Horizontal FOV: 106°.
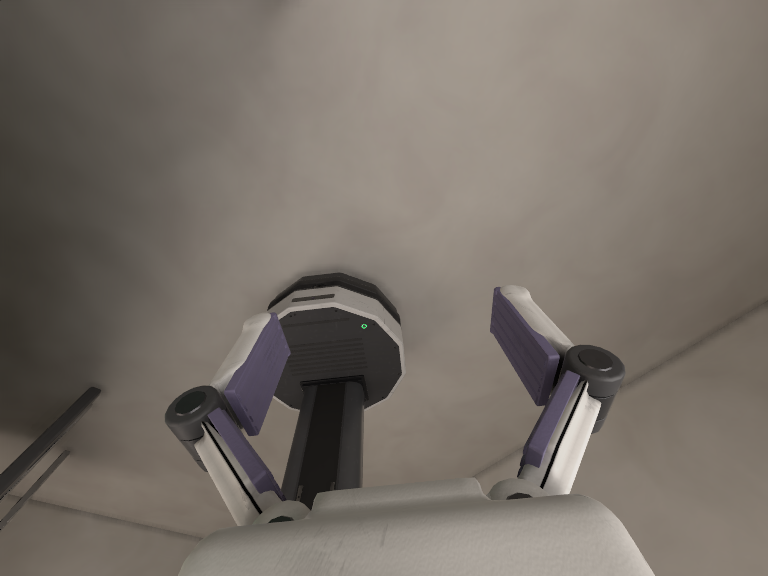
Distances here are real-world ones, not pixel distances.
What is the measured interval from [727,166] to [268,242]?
1.62 metres

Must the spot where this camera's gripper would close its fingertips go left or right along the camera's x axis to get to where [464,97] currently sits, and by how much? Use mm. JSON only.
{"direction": "right", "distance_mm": 237}

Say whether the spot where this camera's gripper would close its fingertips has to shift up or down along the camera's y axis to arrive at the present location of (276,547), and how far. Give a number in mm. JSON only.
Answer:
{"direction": "down", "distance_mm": 25}

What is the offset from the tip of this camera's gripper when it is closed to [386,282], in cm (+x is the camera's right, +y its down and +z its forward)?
(0.9, -3.7, 103.6)

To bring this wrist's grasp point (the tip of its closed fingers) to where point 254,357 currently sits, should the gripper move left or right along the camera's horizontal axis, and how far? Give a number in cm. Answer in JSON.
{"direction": "left", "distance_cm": 4.9}

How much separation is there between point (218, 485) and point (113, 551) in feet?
10.14

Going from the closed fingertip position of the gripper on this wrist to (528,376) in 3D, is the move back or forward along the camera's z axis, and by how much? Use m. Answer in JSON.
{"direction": "back", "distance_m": 0.031}

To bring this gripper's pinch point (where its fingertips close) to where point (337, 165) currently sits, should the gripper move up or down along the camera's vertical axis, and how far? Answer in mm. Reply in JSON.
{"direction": "up", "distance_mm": 411}

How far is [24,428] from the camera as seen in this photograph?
1.53 metres

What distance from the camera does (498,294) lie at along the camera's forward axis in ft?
0.41

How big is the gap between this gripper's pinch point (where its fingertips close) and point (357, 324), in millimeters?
831

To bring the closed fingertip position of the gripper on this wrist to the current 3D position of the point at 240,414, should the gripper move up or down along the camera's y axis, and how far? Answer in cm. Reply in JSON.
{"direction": "down", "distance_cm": 2.8}

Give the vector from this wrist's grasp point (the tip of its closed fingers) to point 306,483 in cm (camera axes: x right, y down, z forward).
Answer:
(-20.8, 50.8, 64.3)

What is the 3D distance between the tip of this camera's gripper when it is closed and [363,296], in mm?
879

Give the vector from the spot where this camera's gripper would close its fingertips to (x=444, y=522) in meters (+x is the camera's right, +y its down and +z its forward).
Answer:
(0.008, 0.022, -0.090)

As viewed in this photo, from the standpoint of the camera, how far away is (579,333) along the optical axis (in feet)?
4.44

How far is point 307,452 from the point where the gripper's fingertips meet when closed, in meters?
0.88

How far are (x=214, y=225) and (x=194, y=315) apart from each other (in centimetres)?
43.0

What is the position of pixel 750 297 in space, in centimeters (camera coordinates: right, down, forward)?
(161.9, 4.2, 128.7)

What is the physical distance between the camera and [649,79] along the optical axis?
2.815 ft
